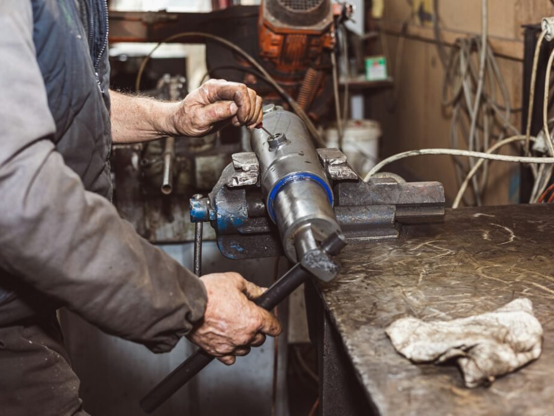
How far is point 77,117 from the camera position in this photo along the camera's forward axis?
1.01 m

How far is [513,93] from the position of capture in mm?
2419

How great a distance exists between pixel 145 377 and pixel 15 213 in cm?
158

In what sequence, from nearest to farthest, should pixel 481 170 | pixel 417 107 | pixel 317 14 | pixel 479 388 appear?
pixel 479 388 → pixel 317 14 → pixel 481 170 → pixel 417 107

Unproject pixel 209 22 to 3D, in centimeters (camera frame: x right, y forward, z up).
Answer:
(-25, 229, 69)

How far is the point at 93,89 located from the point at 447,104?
7.68 feet

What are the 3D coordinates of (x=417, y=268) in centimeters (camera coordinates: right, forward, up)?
(25, 108, -11)

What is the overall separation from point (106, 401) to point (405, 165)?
2753mm

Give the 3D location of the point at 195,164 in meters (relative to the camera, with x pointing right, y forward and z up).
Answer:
(-0.27, 2.04, 0.15)

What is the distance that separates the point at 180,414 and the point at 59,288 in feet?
5.13

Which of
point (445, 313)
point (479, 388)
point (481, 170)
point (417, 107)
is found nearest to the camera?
point (479, 388)

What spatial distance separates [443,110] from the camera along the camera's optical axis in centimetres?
340

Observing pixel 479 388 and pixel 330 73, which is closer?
pixel 479 388

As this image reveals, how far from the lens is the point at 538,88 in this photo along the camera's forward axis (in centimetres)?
190

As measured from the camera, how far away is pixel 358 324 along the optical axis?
2.91 feet

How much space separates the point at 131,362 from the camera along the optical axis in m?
2.17

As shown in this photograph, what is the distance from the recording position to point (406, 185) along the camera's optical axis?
1.28 metres

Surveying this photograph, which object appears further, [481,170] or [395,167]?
[395,167]

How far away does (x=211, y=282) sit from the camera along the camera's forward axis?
99 centimetres

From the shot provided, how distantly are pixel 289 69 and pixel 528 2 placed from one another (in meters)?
0.88

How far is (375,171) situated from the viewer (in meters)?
1.55

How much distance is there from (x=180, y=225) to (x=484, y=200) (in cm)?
148

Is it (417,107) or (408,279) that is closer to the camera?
(408,279)
